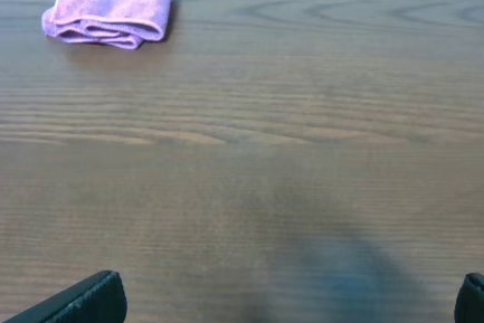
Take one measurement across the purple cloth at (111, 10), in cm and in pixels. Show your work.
Physical span ~ 12.5 cm
Edge pixels: (55, 6), (167, 14)
Apparent span = sqrt((167 - 55)**2 + (14 - 6)**2) = 112 px
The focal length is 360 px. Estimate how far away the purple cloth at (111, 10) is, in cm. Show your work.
Depth = focal length * physical span / apparent span = 360 * 12.5 / 112 = 40.2 cm
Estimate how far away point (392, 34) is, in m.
0.446
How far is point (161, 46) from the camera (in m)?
0.417
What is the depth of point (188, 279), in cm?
22.8
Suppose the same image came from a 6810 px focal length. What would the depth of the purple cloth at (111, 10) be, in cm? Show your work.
Depth = focal length * physical span / apparent span = 6810 * 12.5 / 112 = 760.0 cm
